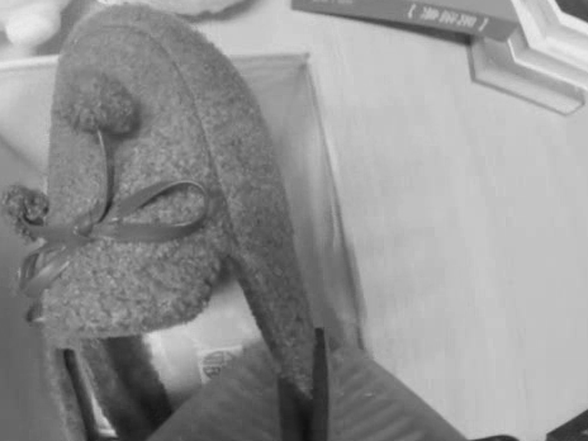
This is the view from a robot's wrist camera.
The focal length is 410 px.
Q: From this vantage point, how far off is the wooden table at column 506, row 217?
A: 392 mm
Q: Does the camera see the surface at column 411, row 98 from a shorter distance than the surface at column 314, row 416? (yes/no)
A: no
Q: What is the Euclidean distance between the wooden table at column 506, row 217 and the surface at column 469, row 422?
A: 242 mm
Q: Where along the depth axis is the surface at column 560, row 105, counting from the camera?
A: 442 mm
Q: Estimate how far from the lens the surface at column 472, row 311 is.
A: 358 mm
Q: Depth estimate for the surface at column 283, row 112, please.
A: 223 mm
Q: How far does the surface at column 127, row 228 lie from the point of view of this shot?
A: 101 mm
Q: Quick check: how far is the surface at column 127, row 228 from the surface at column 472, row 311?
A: 344 mm
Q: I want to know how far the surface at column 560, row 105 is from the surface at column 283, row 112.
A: 428 mm
